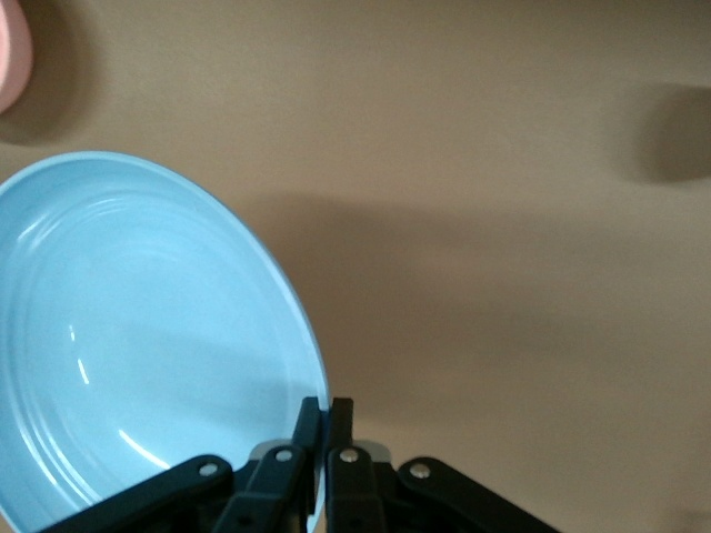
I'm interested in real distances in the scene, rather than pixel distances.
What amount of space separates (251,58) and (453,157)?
0.180 metres

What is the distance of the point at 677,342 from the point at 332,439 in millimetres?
417

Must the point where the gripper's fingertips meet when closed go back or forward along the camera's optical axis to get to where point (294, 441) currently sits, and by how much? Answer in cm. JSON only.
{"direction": "back", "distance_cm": 3.6}

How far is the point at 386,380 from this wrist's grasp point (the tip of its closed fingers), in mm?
256

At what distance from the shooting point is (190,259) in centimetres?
17.3

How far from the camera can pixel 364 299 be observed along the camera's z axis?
39.0 cm

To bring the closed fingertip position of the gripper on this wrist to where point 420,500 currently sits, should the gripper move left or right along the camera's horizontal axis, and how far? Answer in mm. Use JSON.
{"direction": "right", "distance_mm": 26}

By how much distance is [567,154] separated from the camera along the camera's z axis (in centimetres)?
35.8

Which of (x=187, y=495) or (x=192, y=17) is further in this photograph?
(x=192, y=17)

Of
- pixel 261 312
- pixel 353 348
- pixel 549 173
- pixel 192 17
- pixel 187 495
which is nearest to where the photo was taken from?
pixel 187 495

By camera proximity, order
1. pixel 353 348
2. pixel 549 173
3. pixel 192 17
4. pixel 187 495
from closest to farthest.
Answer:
1. pixel 187 495
2. pixel 192 17
3. pixel 549 173
4. pixel 353 348

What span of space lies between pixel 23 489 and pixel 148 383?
0.235ft

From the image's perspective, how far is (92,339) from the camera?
19.1 centimetres

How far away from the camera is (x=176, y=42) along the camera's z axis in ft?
1.089

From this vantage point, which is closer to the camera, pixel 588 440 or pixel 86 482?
pixel 86 482

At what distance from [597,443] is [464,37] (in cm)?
40.8

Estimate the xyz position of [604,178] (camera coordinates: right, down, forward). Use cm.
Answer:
(21.0, -7.7, 36.3)

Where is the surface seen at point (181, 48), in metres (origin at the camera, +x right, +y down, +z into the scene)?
(-0.138, -0.172, 0.333)

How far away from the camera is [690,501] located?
456 millimetres

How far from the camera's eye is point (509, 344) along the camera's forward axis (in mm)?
404

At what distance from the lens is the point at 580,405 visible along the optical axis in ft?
1.389

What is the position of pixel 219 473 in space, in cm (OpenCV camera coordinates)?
(-3.5, 5.2, 10.8)

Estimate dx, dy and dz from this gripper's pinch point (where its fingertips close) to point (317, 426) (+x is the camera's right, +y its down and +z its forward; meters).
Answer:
(-0.003, -0.008, -0.025)

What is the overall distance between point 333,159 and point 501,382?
0.263 m

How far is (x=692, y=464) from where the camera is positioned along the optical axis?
44.4 centimetres

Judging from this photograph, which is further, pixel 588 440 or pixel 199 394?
pixel 588 440

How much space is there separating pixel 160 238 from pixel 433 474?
0.134 m
